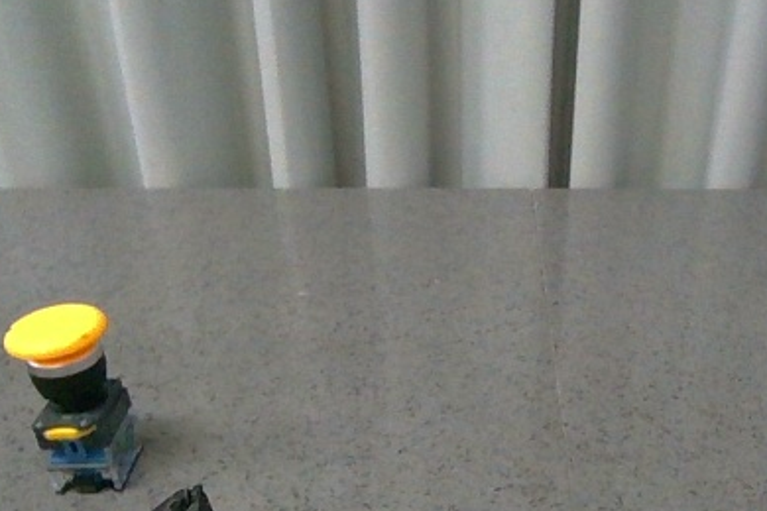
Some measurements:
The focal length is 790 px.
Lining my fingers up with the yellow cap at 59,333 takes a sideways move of 0.16 metres to the left.
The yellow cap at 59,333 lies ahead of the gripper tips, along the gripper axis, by 0.20 metres.
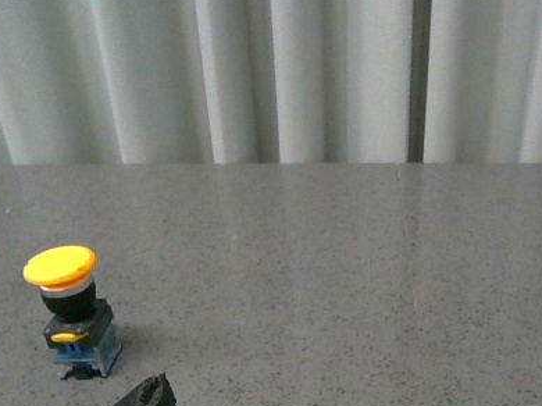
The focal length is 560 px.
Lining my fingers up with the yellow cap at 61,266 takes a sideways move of 0.17 metres to the left.
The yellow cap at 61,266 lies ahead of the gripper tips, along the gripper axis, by 0.20 metres.
